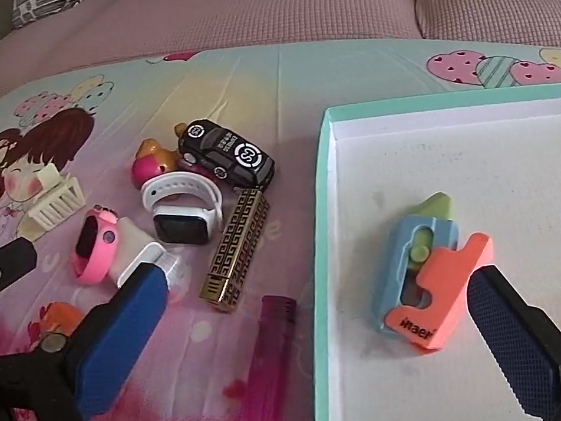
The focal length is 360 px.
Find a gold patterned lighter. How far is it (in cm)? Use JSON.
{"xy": [240, 246], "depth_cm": 21.1}
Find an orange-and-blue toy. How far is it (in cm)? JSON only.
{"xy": [425, 275], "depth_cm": 17.3}
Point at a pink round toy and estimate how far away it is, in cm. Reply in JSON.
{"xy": [151, 166], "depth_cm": 25.0}
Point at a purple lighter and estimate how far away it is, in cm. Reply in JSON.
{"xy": [269, 362], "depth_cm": 16.9}
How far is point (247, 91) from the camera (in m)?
0.34
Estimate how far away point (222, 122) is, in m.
0.32
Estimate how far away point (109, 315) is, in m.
0.08
